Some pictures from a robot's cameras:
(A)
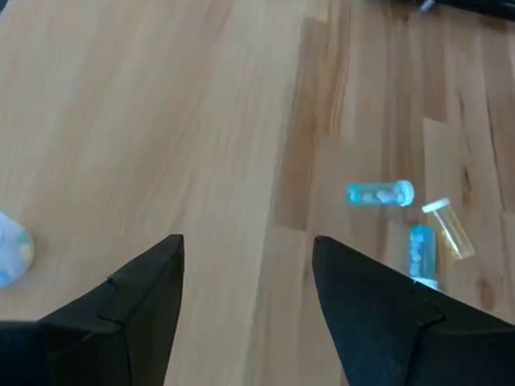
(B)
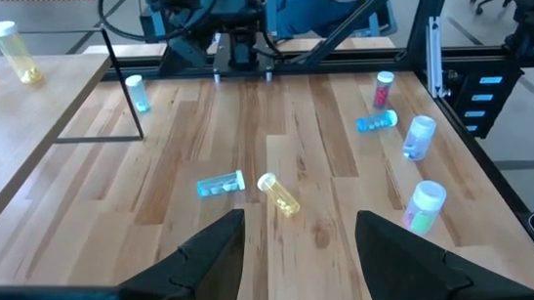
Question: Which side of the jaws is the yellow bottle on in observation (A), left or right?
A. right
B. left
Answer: A

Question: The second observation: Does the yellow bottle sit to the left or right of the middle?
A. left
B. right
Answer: A

